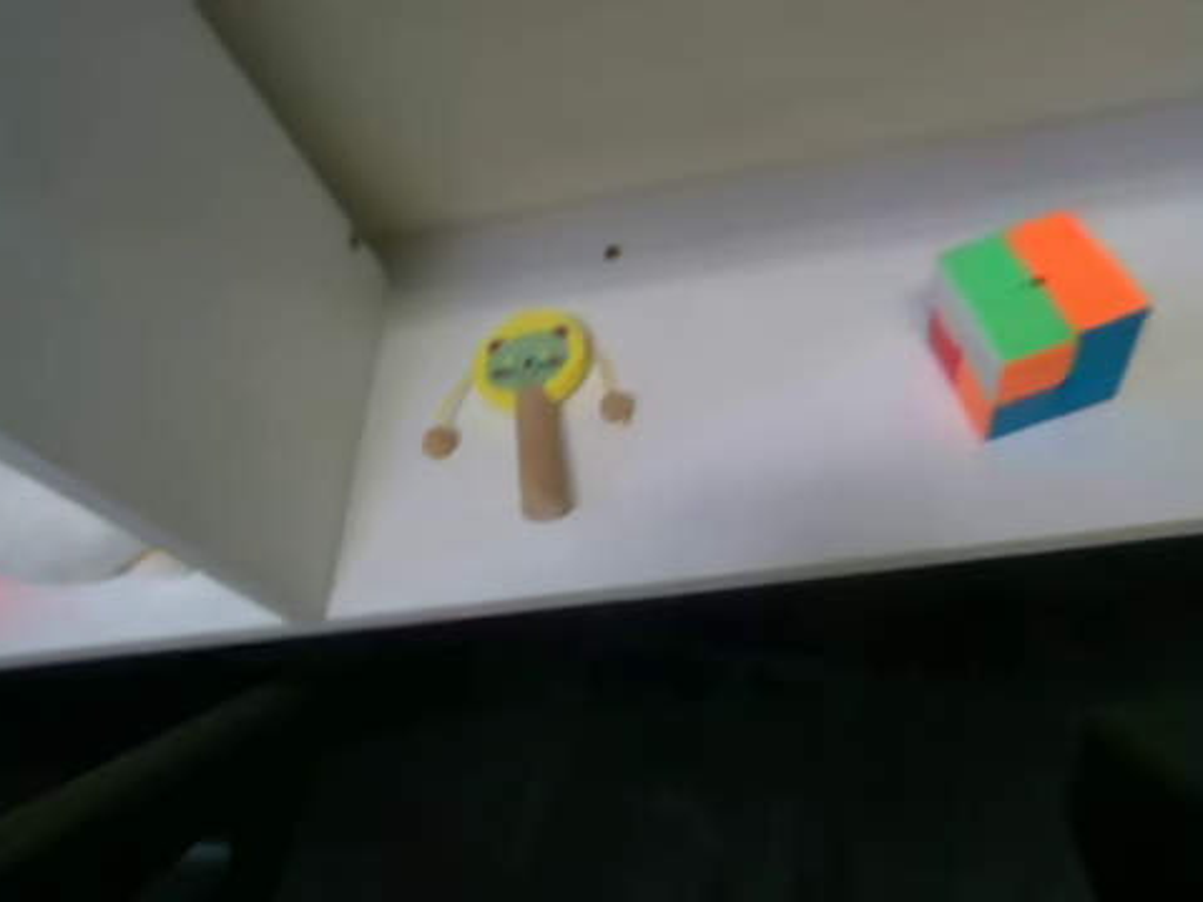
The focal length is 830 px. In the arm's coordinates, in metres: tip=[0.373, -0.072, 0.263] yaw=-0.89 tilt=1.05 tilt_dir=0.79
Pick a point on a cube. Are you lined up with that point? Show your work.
Cube: at (1035, 320)
Where the gripper would land if it went straight down: (824, 877)
Gap right in the image ≈ 0.084 m
Gap up in the image ≈ 0.153 m
Image right, in the arm's axes = (cos(yaw), sin(yaw)) = (cos(-0.89), sin(-0.89)) = (0.629, -0.777)
Image up, in the arm's axes = (-sin(yaw), cos(yaw)) = (0.777, 0.629)
Move = gap right × image right + gap up × image up = 0.084 × (0.629, -0.777) + 0.153 × (0.777, 0.629) = (0.172, 0.031) m
Goal = tip + move = (0.373, -0.072) + (0.172, 0.031) = (0.545, -0.041) m
Length of the move = √(0.172² + 0.031²) = 0.175 m
Lined up (within 0.02 m)? 0.175 ≥ 0.02, so no
